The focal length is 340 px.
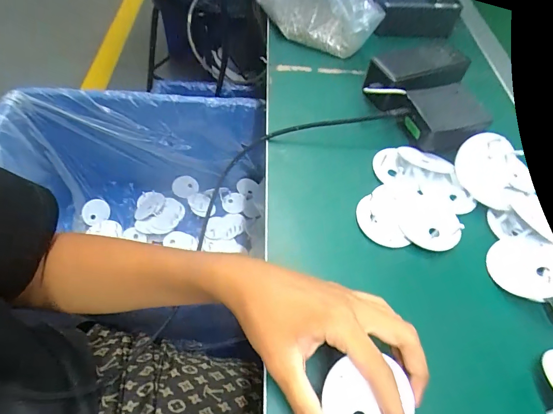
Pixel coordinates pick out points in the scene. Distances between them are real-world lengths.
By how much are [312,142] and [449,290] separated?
205mm

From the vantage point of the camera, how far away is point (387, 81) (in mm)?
401

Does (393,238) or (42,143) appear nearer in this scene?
(393,238)

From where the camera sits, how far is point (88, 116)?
637 mm

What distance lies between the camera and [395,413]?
0.703ft

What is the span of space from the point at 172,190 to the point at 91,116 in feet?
0.810

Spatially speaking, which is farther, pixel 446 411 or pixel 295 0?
pixel 295 0

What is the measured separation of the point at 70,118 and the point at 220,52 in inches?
21.11

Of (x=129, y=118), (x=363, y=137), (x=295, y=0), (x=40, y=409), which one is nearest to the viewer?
(x=40, y=409)

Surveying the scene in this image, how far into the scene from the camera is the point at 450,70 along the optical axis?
1.378ft

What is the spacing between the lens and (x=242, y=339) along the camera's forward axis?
63.8 centimetres

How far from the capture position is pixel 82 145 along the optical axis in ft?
2.273

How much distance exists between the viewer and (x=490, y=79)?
468 mm

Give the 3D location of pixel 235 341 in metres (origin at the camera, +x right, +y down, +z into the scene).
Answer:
(-0.075, 0.248, 0.632)

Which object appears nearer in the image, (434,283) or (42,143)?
(434,283)

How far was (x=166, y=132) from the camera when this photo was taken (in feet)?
2.190

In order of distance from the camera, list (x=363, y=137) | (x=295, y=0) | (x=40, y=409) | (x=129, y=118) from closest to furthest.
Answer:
(x=40, y=409)
(x=363, y=137)
(x=295, y=0)
(x=129, y=118)

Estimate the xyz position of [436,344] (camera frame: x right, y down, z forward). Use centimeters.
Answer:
(14.2, 12.2, 30.5)

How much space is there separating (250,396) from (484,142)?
15.33 inches

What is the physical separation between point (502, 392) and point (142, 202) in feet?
2.533

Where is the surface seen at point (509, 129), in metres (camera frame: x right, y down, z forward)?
(0.300, -0.101, 0.442)

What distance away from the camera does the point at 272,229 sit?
1.062ft

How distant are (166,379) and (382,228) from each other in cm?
30.0
